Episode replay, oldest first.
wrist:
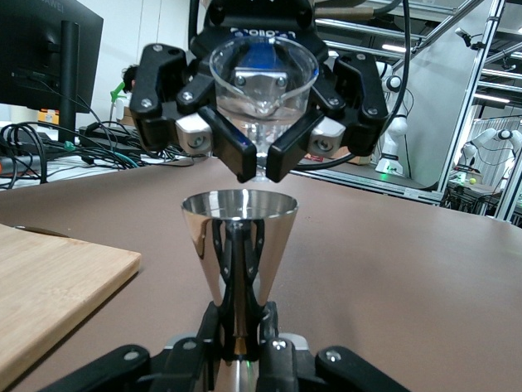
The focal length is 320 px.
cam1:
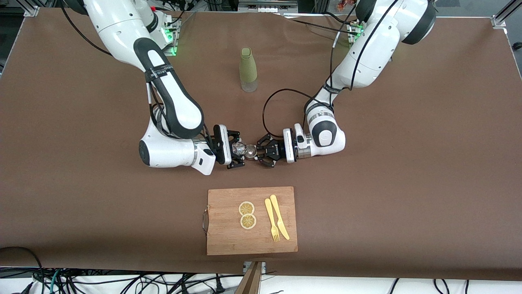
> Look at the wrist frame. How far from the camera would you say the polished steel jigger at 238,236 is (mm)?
109 millimeters.
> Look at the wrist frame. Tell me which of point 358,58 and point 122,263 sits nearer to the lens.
Point 358,58.
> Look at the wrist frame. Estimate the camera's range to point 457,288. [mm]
449 millimeters.
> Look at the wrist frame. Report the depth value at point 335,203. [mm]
903 millimeters.
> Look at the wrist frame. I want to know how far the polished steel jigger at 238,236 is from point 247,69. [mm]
118 millimeters.
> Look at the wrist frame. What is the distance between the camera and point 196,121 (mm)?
172 millimeters.
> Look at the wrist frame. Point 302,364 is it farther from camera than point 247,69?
No.
